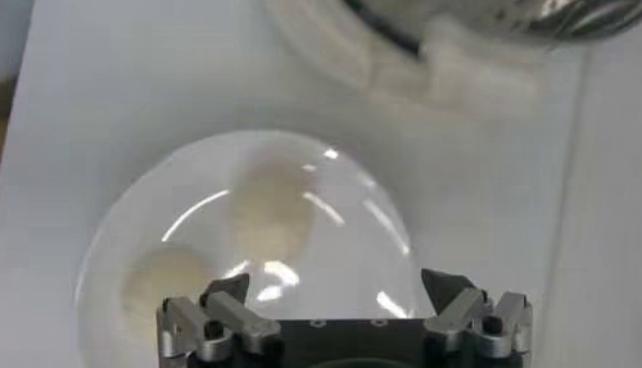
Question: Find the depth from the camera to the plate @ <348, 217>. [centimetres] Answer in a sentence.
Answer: From where the picture was taken, the plate @ <348, 217> is about 42.3 centimetres away.

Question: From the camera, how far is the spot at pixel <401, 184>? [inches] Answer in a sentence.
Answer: In camera coordinates, the spot at pixel <401, 184> has a depth of 17.9 inches.

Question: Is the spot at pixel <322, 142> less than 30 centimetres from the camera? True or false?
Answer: False.

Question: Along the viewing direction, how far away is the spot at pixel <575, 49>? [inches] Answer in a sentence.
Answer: The depth of the spot at pixel <575, 49> is 20.8 inches.

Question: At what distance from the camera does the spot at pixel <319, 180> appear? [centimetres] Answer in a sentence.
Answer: The estimated depth of the spot at pixel <319, 180> from the camera is 40.9 centimetres.

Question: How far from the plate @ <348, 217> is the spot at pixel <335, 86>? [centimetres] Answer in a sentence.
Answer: In the real scene, the spot at pixel <335, 86> and the plate @ <348, 217> are separated by 13.3 centimetres, point to point.

